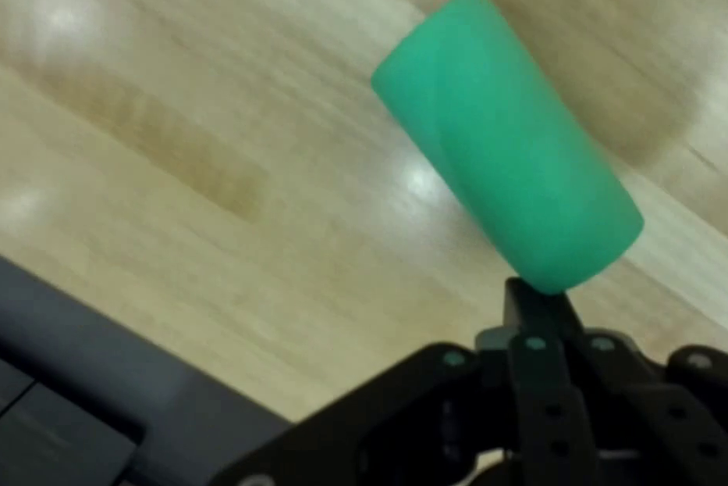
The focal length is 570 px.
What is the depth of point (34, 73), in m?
0.212
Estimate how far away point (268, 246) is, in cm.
23.5
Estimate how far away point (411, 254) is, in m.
0.223
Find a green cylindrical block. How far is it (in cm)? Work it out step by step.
Position in the image: (462, 87)
Edge pixels: (418, 25), (599, 270)
Apparent span = sqrt((599 - 418)^2 + (270 - 25)^2) = 305 px
Real span: about 7.5 cm
Distance from the camera = focal length * real span / apparent span = 570 * 7.5 / 305 = 14.0 cm
